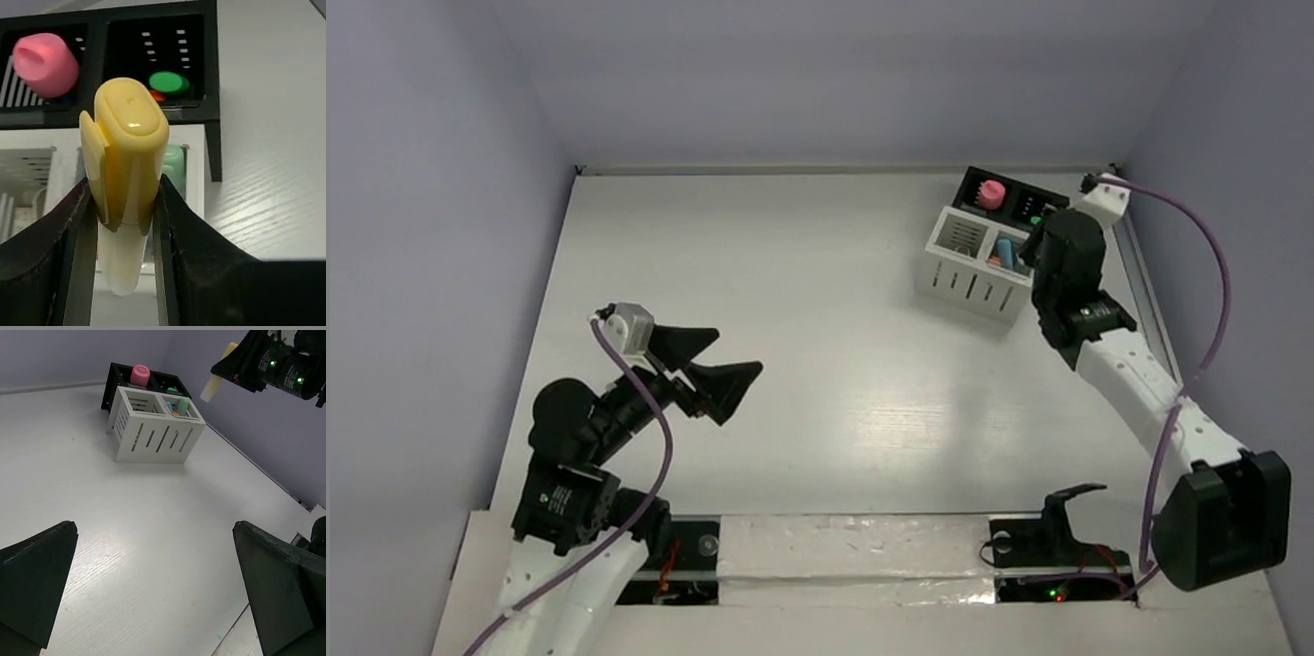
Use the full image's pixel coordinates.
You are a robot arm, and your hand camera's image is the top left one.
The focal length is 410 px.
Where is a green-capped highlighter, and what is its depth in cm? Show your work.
Position in the image: (166, 81)
Endpoints: (149, 82), (188, 82)
Apparent span = 188 - 149 = 39 px
Actual span ≈ 2.9 cm
Distance from the camera = focal length × actual span / apparent span = 410 × 2.9 / 39 = 30.5 cm
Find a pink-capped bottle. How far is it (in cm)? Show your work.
Position in the image: (46, 60)
Endpoints: (21, 37), (70, 89)
Apparent span = √((70 - 21)² + (89 - 37)²) = 71 px
Actual span ≈ 5.2 cm
Distance from the camera = focal length × actual span / apparent span = 410 × 5.2 / 71 = 30.0 cm
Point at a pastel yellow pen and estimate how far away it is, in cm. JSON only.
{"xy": [126, 140], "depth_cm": 10.0}
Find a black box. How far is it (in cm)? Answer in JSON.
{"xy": [215, 120], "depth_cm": 27.5}
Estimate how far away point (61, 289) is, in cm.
8.2
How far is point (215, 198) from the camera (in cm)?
38.3
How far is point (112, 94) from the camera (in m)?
0.104
